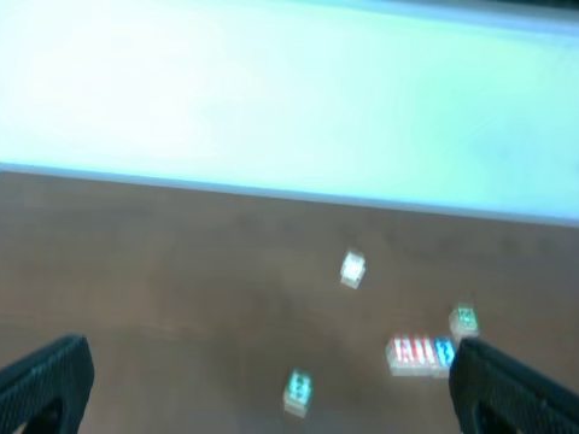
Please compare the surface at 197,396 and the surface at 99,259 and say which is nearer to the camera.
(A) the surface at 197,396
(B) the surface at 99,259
(A) the surface at 197,396
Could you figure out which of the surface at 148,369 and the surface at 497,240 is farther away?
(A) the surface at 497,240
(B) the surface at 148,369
(A) the surface at 497,240
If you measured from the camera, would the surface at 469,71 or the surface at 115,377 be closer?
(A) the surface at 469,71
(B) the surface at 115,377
(B) the surface at 115,377
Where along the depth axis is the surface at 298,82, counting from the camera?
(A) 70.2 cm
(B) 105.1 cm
(A) 70.2 cm
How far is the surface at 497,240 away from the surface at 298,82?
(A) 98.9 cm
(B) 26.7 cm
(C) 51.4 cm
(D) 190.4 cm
(C) 51.4 cm
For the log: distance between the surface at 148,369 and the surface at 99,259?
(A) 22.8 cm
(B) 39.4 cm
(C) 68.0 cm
(A) 22.8 cm
